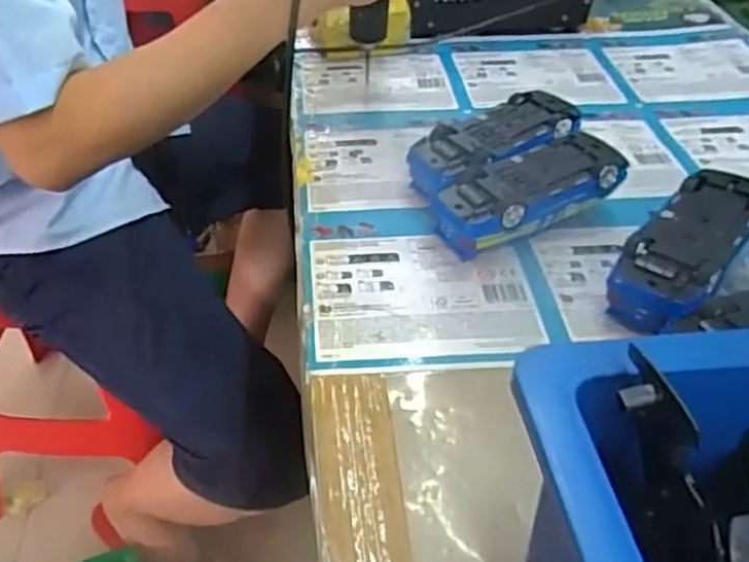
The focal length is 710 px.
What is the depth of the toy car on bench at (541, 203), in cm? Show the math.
Edges: (436, 229), (624, 157)
Real size ~ 13.4 cm
Size in pixels = sqrt((624 - 436)**2 + (229 - 157)**2) = 201 px
Distance from the camera = focal length * real size / size in pixels = 710 * 13.4 / 201 = 47.3 cm
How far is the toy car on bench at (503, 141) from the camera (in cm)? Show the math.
Edges: (410, 183), (577, 108)
Real size ~ 13.2 cm
Size in pixels = sqrt((577 - 410)**2 + (183 - 108)**2) = 183 px
Distance from the camera = focal length * real size / size in pixels = 710 * 13.2 / 183 = 51.2 cm
